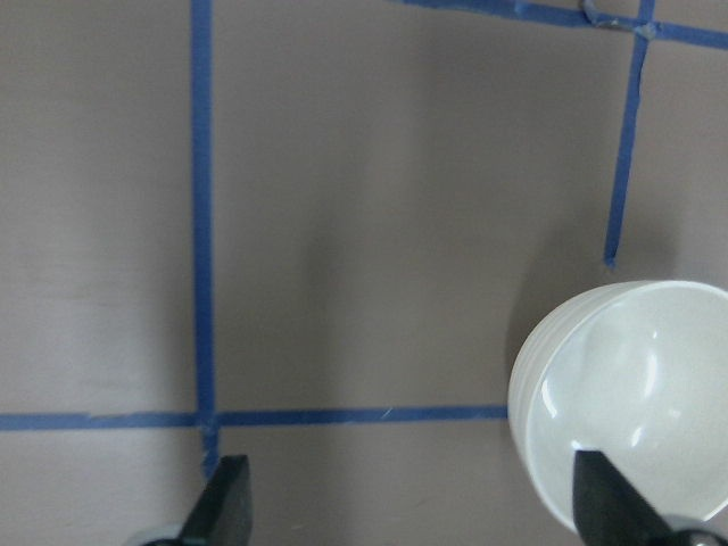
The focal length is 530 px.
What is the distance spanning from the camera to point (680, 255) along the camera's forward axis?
334 millimetres

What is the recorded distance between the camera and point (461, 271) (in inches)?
12.20

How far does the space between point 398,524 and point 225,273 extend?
193 mm

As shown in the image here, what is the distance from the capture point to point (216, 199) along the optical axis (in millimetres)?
278

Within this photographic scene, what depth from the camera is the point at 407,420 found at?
32.2 centimetres

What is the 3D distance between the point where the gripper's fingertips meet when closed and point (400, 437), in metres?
0.17

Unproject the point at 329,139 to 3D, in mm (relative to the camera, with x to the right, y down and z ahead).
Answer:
(-20, -73, 282)

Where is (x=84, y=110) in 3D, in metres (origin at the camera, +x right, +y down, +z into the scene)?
(-0.139, -0.081, 0.258)

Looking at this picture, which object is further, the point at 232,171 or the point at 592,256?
the point at 592,256

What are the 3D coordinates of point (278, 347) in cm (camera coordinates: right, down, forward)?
(-5.0, 4.1, 29.9)

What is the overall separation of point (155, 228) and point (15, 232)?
2.63 inches

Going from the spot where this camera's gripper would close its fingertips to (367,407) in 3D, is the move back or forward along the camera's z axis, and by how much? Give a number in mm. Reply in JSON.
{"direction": "forward", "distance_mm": 156}

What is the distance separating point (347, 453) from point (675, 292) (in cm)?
20.4

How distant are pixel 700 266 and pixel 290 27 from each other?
0.949 feet

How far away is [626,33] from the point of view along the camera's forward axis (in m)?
0.30

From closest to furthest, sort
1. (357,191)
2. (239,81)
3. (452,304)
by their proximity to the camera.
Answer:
1. (239,81)
2. (357,191)
3. (452,304)

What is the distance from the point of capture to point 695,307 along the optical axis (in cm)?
28.4

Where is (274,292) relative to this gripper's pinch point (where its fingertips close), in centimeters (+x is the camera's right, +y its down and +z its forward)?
(-6.4, -4.8, 13.2)

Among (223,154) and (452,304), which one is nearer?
(223,154)

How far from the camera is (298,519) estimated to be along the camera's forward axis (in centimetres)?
32.2

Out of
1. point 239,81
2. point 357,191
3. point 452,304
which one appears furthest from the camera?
point 452,304

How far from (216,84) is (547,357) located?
0.700ft

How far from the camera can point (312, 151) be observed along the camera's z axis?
0.28 meters

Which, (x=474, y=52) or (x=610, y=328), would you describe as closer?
(x=474, y=52)

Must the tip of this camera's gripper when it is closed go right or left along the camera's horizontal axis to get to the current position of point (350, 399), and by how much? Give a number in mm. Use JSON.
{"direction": "left", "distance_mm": 22}

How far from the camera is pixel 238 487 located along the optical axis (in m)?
0.13

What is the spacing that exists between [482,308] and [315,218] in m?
0.11
